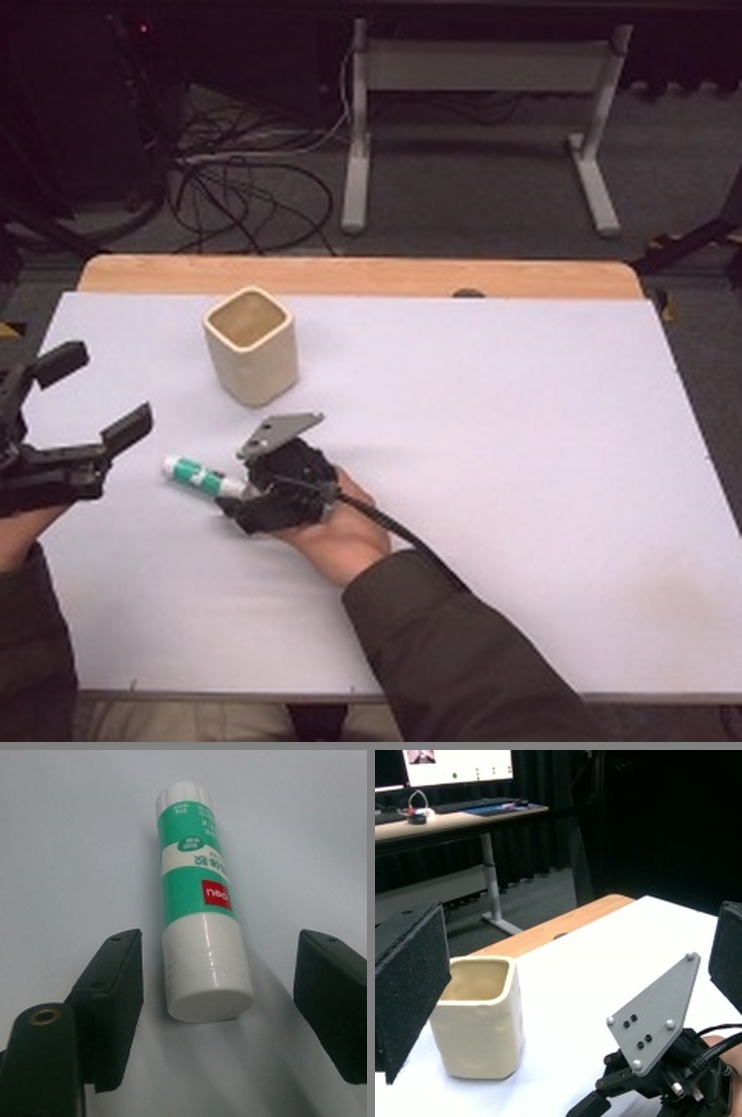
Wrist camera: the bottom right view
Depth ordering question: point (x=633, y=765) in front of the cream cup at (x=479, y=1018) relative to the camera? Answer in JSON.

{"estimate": false}

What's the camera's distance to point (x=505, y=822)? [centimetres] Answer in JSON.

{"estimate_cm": 133.2}

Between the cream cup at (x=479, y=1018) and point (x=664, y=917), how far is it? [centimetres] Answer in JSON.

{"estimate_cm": 49.0}

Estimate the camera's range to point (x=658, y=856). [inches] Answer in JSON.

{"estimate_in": 61.2}

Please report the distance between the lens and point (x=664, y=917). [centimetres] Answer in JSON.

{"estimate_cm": 68.0}

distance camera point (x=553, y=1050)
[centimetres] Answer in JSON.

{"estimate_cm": 38.4}

